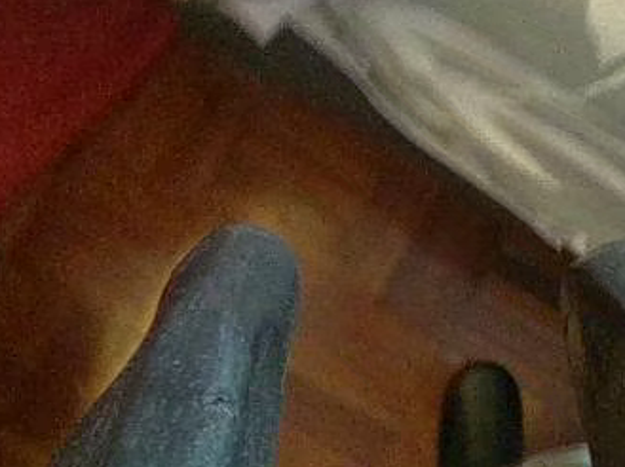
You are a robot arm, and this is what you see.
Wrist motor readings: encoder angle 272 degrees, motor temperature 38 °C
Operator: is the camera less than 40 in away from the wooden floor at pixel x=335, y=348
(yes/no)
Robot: yes
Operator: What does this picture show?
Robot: It is a dim, blurry view of a brown wooden surface with pale folded material, a red area and two rounded finger-like shapes around it.
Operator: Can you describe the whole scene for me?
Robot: The view looks down on a reddish-brown wooden surface, with a rounded blue-grey shape and a smaller dark rounded shape reaching in from the bottom edge. Pale, folded material that looks like cloth covers the upper right, and a red area fills the upper left corner. The picture is dim and rather blurry.
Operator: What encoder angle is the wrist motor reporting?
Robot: 272 degrees
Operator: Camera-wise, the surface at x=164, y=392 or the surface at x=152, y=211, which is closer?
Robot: surface at x=164, y=392
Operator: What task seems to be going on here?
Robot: It isn't clear, though the gripper may be moving near the pale cloth-like material.
